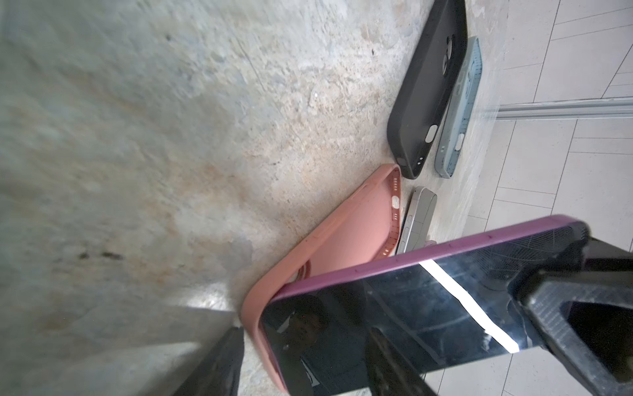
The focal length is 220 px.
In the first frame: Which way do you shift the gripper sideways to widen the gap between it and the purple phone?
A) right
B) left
B

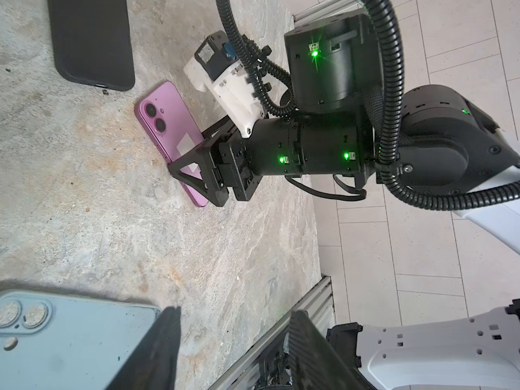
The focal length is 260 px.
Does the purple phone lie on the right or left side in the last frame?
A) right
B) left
B

